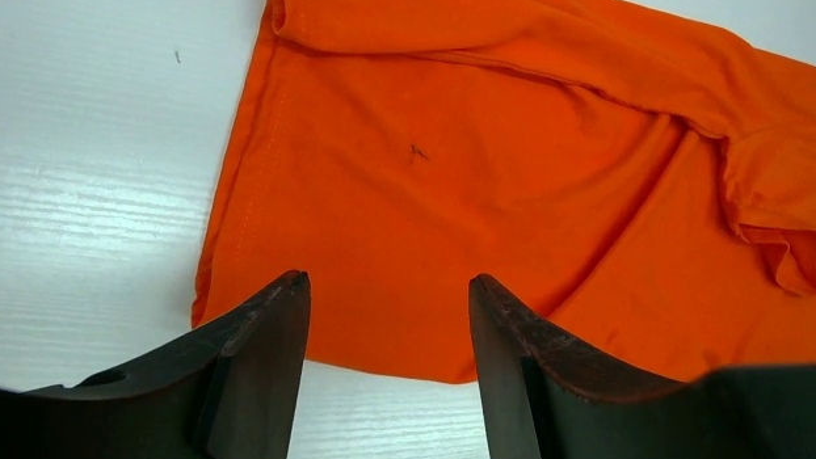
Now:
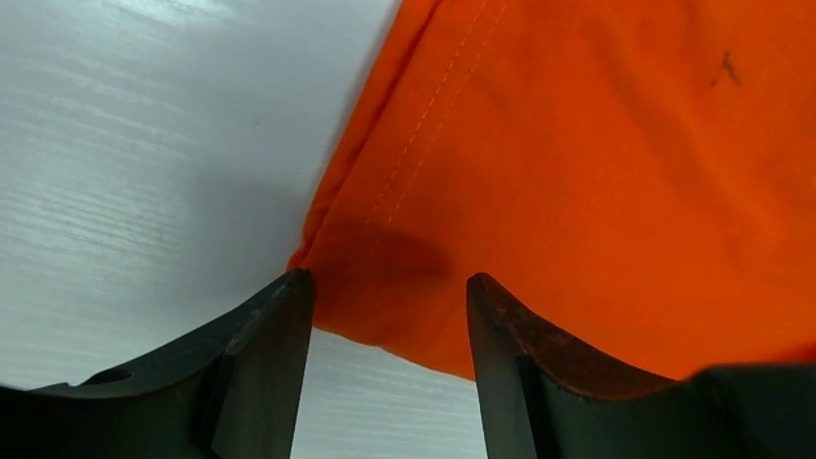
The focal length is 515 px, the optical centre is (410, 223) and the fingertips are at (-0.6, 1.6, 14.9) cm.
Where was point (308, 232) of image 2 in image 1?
[200, 286]
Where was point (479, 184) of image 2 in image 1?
[292, 242]
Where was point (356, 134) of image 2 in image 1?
[213, 229]
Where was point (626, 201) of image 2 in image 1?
[386, 235]
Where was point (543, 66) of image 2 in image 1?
[309, 174]
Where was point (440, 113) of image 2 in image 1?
[257, 209]
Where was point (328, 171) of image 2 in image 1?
[203, 250]
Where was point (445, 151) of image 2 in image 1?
[266, 228]
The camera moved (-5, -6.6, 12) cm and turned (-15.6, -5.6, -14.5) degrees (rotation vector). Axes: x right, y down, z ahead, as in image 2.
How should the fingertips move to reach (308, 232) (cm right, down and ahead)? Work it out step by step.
Same point in image 1: (200, 286)
Lens distortion: small
With the camera's turn undone = (200, 286) rotated by (15.6, 5.6, 14.5) degrees = (262, 99)
Parallax in y = 99 - 232 = -133 px
Pixels from centre = 99 - 223 = -124 px
Depth = (focal length * move down - pixels from centre * move ahead) / parallax = (515 * (-6.6) - (-124) * 12) / (-133) = (-3399 - (-1488)) / (-133) = -1911 / (-133) = 14.4 cm
Right of the camera = (x - centre x) * depth / focal length = (308 - 410) * 14.4 / 515 = -2.9 cm
Down from the camera = (y - centre y) * depth / focal length = (232 - 223) * 14.4 / 515 = 0.3 cm
From the fingertips = (right, down, depth) - fingertips = (-2.9, 0.3, 14.4) - (-0.6, 1.6, 14.9) = (-2.3, -1.3, -0.5) cm
Between the fingers? maybe
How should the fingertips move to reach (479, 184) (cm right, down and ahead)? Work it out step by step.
Same point in image 1: (292, 242)
Lens distortion: small
With the camera's turn undone = (292, 242) rotated by (15.6, 5.6, 14.5) degrees = (358, 77)
Parallax in x = 358 - 479 = -121 px
Pixels from centre = 358 - 410 = -52 px
Depth = (focal length * move right - pixels from centre * move ahead) / parallax = (515 * (-5) - (-52) * 12) / (-121) = (-2575 - (-624)) / (-121) = -1951 / (-121) = 16.1 cm
Right of the camera = (x - centre x) * depth / focal length = (479 - 410) * 16.1 / 515 = 2.2 cm
Down from the camera = (y - centre y) * depth / focal length = (184 - 223) * 16.1 / 515 = -1.2 cm
From the fingertips = (right, down, depth) - fingertips = (2.2, -1.2, 16.1) - (-0.6, 1.6, 14.9) = (2.8, -2.8, 1.2) cm
Between the fingers? no
